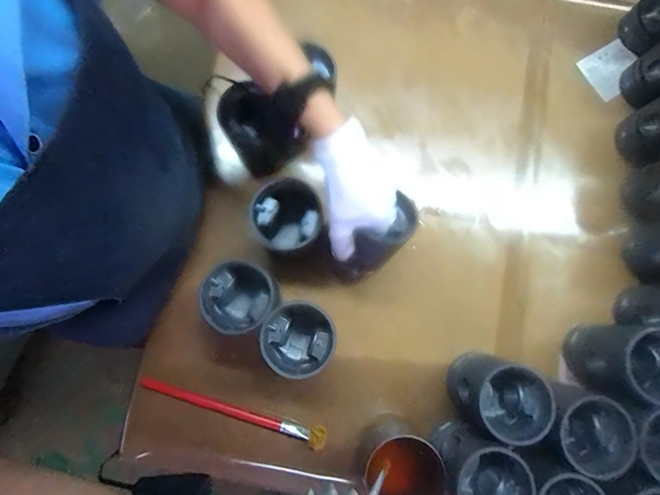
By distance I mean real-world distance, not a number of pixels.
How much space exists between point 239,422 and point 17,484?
0.26 meters

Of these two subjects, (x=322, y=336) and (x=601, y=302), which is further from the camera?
(x=601, y=302)

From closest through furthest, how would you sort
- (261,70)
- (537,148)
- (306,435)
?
(261,70) < (306,435) < (537,148)

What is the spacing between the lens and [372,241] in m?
0.42

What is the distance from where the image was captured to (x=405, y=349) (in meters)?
0.54

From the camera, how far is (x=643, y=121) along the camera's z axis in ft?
1.84

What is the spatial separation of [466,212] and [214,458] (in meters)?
0.53

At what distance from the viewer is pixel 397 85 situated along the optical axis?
1.975 feet

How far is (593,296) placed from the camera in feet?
1.79

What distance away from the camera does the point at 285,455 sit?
0.49 m

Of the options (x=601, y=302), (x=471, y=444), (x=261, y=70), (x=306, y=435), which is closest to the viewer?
(x=261, y=70)

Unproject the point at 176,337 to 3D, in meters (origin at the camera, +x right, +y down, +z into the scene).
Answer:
(-0.237, 0.140, 0.537)

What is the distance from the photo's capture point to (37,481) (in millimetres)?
307

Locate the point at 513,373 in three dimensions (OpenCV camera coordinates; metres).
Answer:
(0.240, 0.164, 0.454)

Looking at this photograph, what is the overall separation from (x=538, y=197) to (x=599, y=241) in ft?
0.38

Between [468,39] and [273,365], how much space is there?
64.7cm

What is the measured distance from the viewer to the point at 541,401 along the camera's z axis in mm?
430

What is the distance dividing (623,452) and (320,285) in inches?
16.71

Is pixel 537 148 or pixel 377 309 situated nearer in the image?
pixel 377 309

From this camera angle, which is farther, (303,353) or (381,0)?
(381,0)

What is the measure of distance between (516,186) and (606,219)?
150mm

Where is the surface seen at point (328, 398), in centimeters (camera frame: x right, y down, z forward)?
(-0.2, 23.9, 54.9)

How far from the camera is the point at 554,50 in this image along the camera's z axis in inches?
24.96
